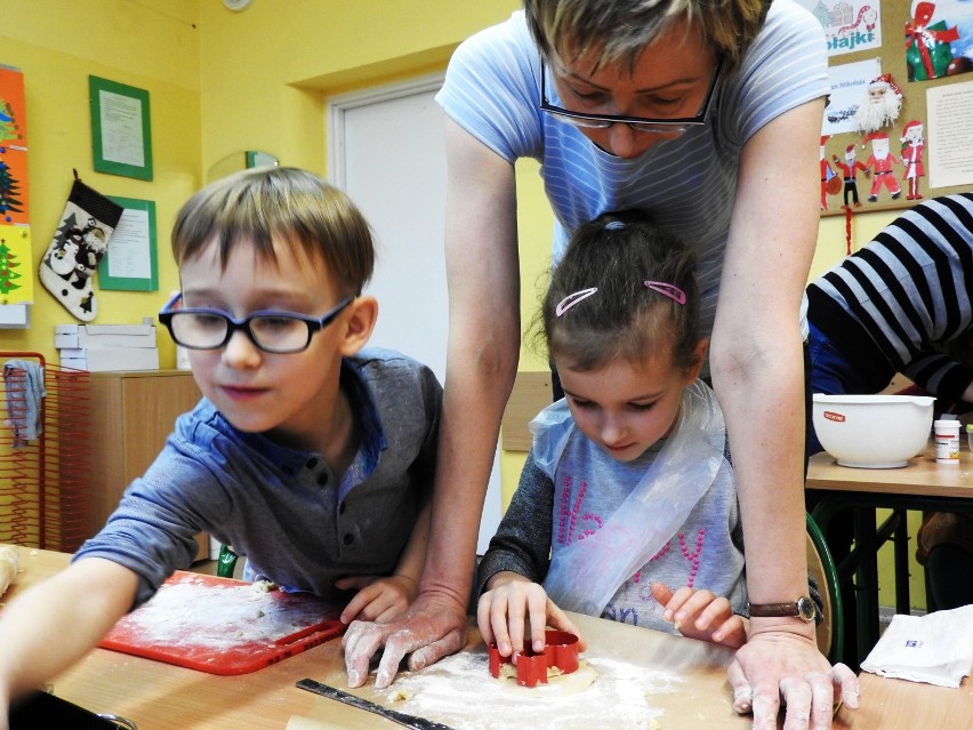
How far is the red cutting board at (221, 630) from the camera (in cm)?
99.1
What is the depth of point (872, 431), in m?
1.856
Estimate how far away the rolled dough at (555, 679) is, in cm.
79.6
